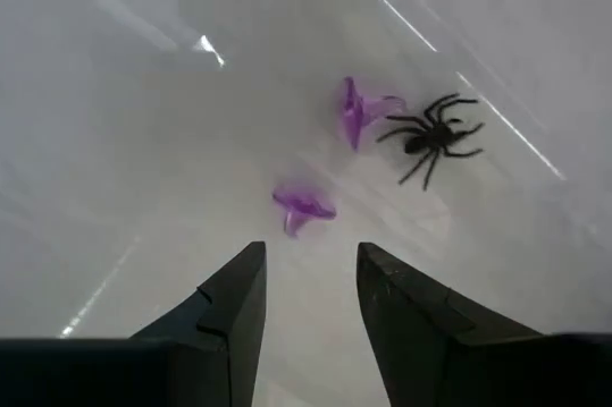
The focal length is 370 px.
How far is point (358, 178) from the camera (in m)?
0.136
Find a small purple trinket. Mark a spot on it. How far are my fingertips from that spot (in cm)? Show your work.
Where the fingertips would meet: at (320, 265), depth: about 10.9 cm
Small purple trinket: at (306, 204), depth: about 14.2 cm
Ahead = object depth - fingertip depth = 14.2 - 10.9 = 3.3 cm
Right of the fingertips: about -0.2 cm
Down from the fingertips: about -1.7 cm
Distance = sqrt(ahead^2 + right^2 + down^2) = sqrt(3.3^2 + (-0.2)^2 + (-1.7)^2) = 3.7 cm
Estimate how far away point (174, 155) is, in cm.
13.4
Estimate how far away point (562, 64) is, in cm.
11.7
